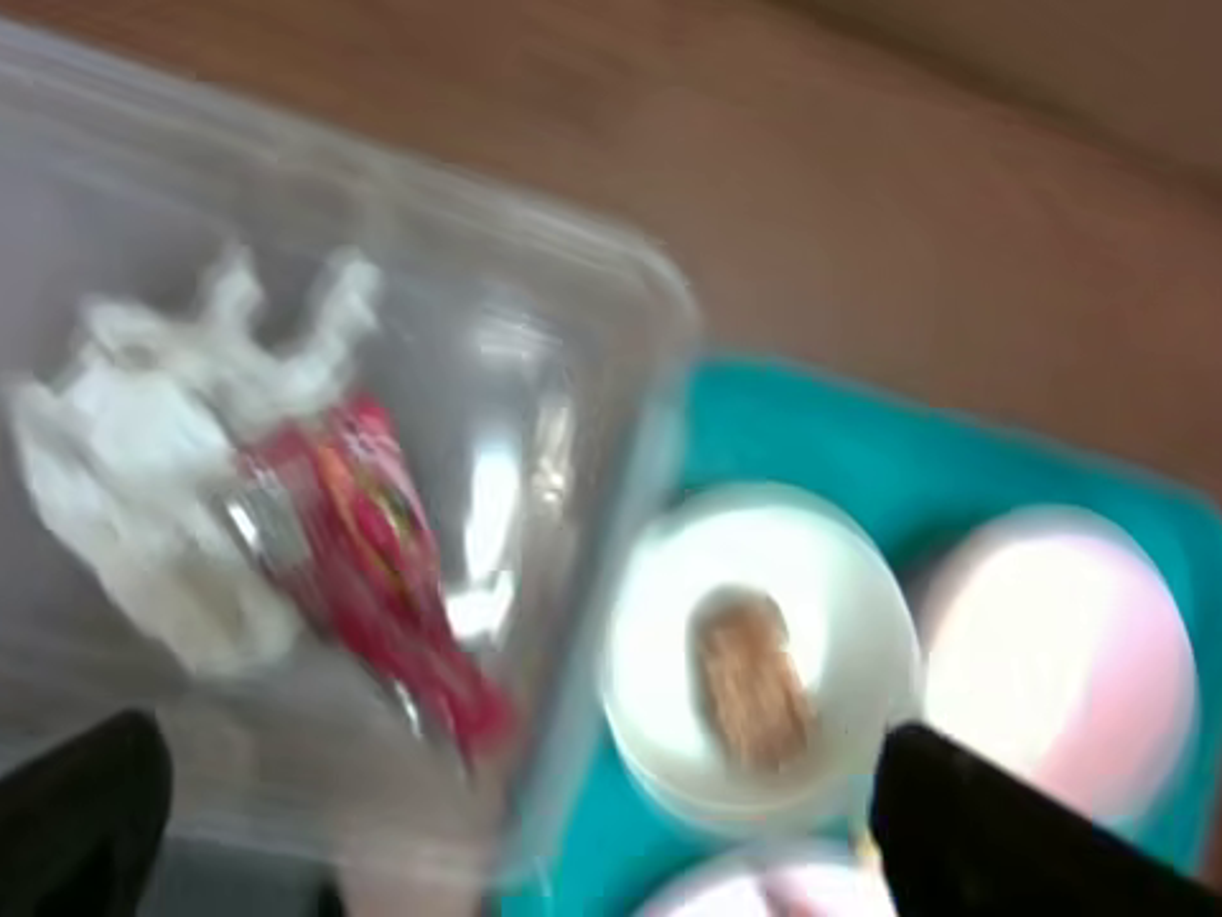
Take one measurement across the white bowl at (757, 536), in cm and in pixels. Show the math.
True size ≈ 11.9 cm
Edges: (600, 673), (915, 643)
Size in pixels = √((915 - 600)² + (673 - 643)²) = 316 px
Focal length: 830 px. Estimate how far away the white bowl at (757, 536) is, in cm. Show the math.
Depth = focal length · true size / size in pixels = 830 · 11.9 / 316 = 31.3 cm
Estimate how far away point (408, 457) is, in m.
0.32
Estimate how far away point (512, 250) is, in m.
0.33
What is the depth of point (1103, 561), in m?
0.33
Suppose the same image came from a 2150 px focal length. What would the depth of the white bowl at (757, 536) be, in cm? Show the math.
Depth = focal length · true size / size in pixels = 2150 · 11.9 / 316 = 81.0 cm
